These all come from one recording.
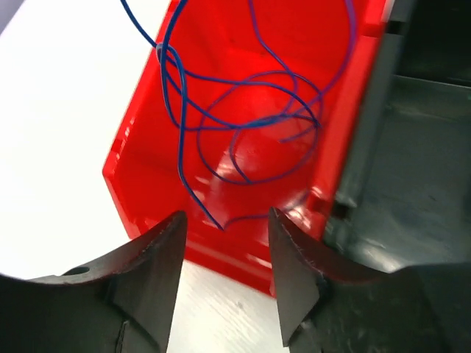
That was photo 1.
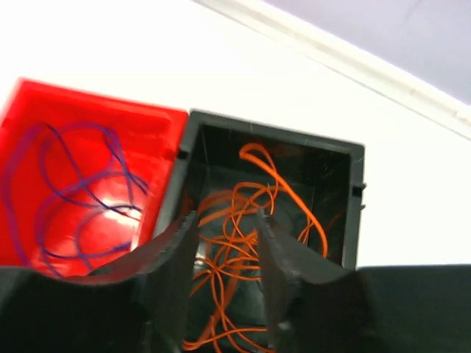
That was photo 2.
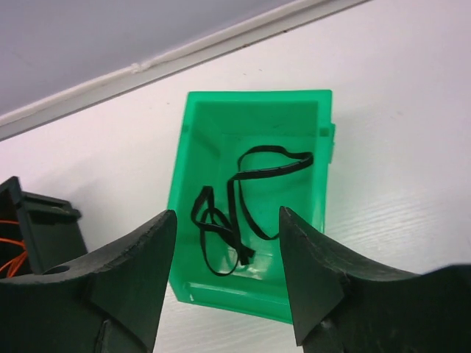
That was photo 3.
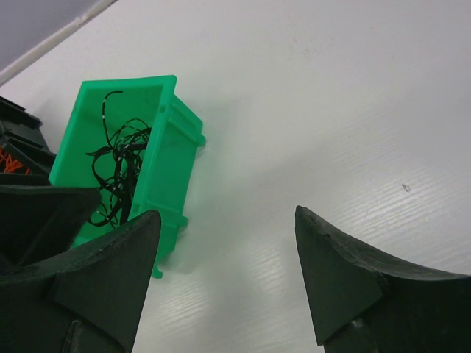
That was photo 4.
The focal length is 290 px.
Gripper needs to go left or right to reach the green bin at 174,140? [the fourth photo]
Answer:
Left.
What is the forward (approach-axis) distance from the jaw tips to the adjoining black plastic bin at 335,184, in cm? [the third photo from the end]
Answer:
About 4.5 cm.
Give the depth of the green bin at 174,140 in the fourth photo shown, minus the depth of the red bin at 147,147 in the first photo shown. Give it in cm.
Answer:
10.3 cm.
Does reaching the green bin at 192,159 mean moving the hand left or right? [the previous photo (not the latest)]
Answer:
Left.
